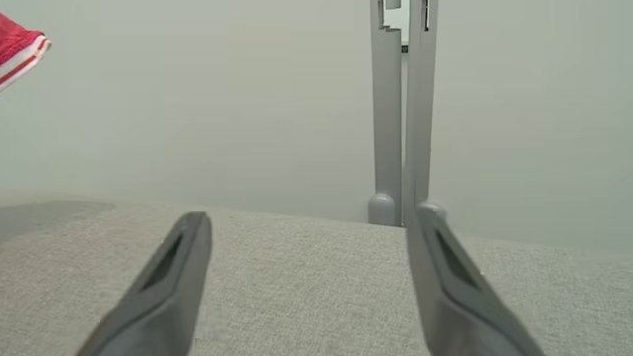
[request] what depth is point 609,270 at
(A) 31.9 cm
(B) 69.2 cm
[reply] (A)
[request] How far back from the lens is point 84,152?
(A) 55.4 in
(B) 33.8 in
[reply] (B)
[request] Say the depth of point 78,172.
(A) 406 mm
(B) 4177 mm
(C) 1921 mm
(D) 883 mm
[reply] (D)
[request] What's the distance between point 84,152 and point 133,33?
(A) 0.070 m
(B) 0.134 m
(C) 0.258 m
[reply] (C)
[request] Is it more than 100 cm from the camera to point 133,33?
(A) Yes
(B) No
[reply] (B)
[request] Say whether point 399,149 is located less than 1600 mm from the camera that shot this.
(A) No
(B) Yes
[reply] (B)
